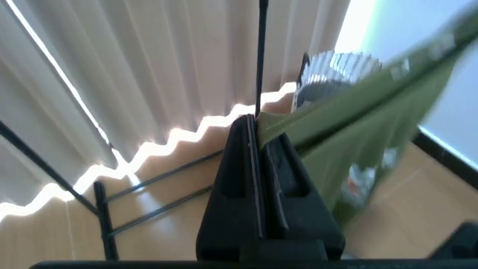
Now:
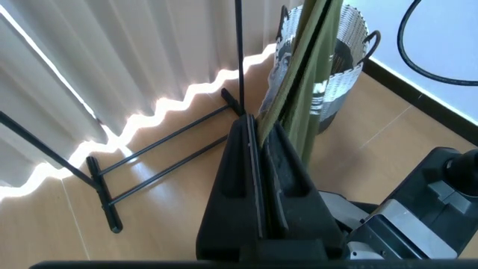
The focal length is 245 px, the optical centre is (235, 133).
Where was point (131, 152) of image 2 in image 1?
[138, 181]
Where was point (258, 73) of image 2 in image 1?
[274, 111]
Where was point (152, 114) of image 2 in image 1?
[164, 143]
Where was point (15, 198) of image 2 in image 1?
[17, 217]
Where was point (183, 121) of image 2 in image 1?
[194, 154]
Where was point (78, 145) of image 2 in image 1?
[88, 168]
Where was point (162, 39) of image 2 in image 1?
[183, 74]
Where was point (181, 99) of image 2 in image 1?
[195, 130]
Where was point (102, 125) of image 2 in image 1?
[114, 149]
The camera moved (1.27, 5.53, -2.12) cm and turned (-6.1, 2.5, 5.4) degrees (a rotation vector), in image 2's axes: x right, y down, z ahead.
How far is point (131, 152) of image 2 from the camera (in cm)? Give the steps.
Same point in image 1: (138, 181)
Lens distortion: small
Corrected for the turn = (138, 181) rotated by (6.1, -2.5, -5.4) degrees = (131, 164)
Disparity in y = 164 − 152 = 12 px
Pixels from centre = 164 − 133 = 31 px
Depth = (focal length × move down − pixels from centre × move ahead) / disparity = (245 × 5.53 − 31 × (-2.12)) / 12 = (1354.85 − (-65.72)) / 12 = 1420.57 / 12 = 118.4 cm
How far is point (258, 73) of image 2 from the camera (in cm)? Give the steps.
Same point in image 1: (274, 111)
Lens distortion: small
Corrected for the turn = (274, 111) rotated by (6.1, -2.5, -5.4) degrees = (260, 81)
Disparity in y = 81 − 73 = 8 px, too small to triangulate
Estimated depth ≈ 144.7 cm
